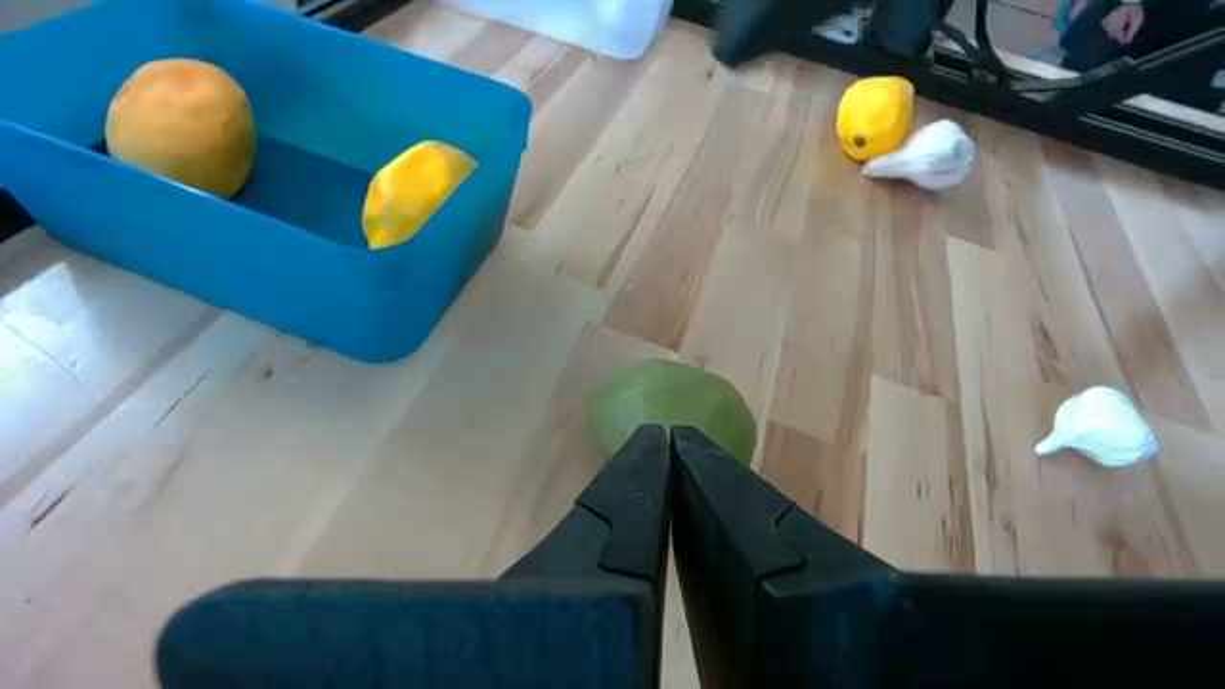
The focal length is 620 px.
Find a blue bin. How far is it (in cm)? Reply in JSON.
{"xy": [261, 251], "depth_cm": 20.4}
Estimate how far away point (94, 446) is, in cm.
20.4
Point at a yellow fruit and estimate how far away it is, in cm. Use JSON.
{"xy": [180, 121], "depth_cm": 25.2}
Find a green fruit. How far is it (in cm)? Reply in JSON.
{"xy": [665, 393], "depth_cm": 21.2}
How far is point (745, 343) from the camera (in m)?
0.290
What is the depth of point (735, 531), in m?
0.068
